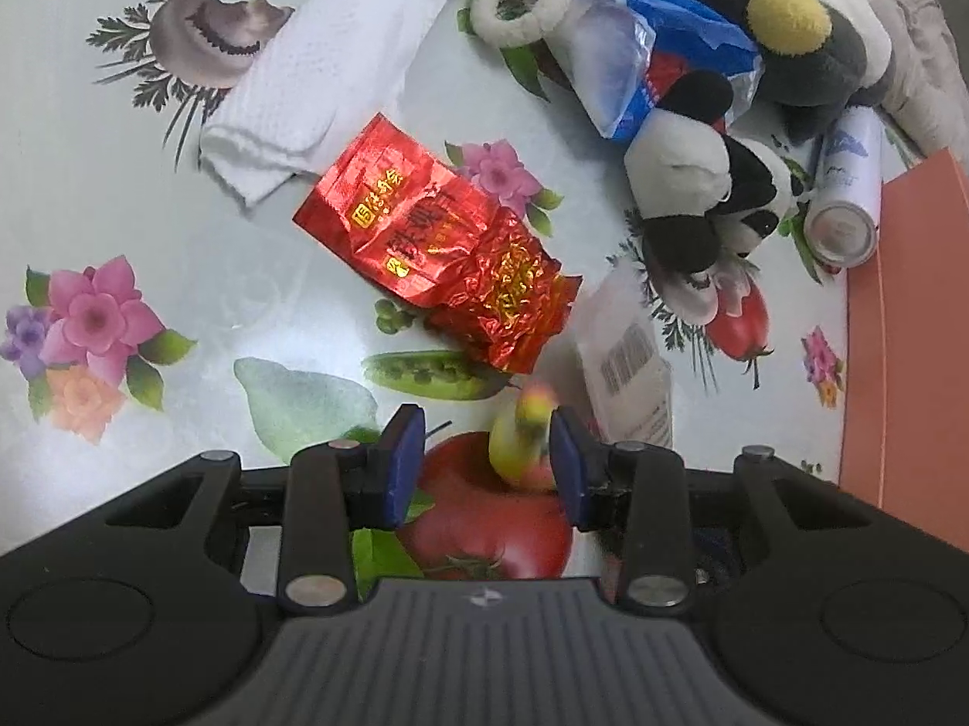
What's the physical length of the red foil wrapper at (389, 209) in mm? Approx. 101 mm.
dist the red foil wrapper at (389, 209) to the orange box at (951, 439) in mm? Approx. 326 mm.
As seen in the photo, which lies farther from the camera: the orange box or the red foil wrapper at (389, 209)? The orange box.
